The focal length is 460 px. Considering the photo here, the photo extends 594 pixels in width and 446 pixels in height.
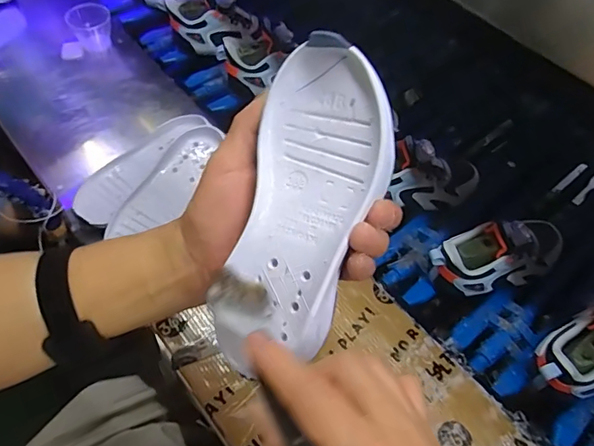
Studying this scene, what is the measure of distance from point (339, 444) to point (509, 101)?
2.878 ft

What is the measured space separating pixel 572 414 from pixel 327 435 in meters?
0.418

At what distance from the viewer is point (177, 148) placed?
55.0cm

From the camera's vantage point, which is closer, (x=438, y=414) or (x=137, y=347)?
(x=438, y=414)

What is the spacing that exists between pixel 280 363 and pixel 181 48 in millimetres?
672

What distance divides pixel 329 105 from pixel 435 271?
1.078 ft

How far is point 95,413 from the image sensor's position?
500 millimetres

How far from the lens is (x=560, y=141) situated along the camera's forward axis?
0.892 m

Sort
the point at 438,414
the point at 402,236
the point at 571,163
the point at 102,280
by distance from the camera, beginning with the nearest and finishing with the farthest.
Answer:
the point at 102,280, the point at 438,414, the point at 402,236, the point at 571,163

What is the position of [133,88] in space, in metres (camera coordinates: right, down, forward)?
(-0.242, -0.198, 0.686)

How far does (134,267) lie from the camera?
310 millimetres

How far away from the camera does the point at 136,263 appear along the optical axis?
12.21 inches

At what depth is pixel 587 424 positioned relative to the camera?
1.592ft

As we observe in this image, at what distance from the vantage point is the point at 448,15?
801mm

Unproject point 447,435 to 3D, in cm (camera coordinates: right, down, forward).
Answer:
(14.5, 20.5, 44.7)

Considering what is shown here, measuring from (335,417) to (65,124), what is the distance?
0.599m

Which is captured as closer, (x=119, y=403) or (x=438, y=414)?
(x=438, y=414)

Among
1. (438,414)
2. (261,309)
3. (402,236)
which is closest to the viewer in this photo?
(261,309)

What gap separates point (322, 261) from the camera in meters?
0.275

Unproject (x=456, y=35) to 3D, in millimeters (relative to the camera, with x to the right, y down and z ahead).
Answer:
(279, -328, 811)

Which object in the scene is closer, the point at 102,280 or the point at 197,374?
the point at 102,280

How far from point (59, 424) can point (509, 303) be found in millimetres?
521

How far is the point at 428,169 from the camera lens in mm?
591
